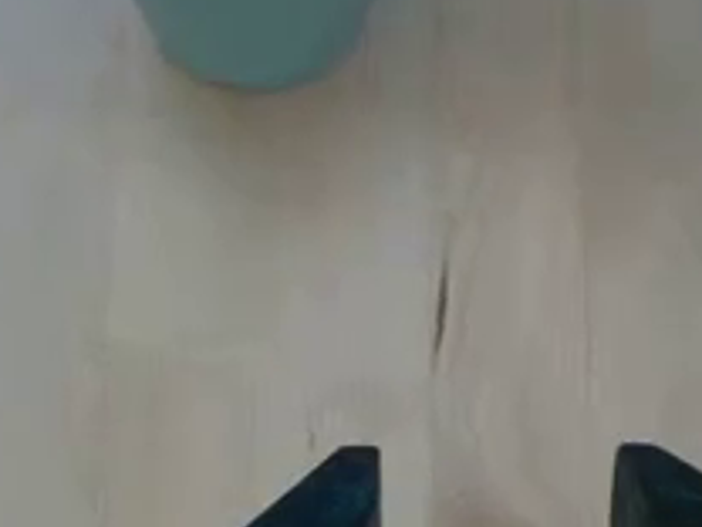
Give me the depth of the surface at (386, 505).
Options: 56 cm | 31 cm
31 cm
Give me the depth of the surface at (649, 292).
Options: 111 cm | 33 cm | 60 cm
33 cm
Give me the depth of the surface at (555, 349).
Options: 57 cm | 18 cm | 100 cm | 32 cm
32 cm
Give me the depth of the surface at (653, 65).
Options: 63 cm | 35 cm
35 cm
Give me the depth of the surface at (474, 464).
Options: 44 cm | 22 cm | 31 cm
31 cm
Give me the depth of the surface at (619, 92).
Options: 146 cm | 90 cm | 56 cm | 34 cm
34 cm
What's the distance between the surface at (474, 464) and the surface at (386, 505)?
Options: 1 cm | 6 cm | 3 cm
3 cm
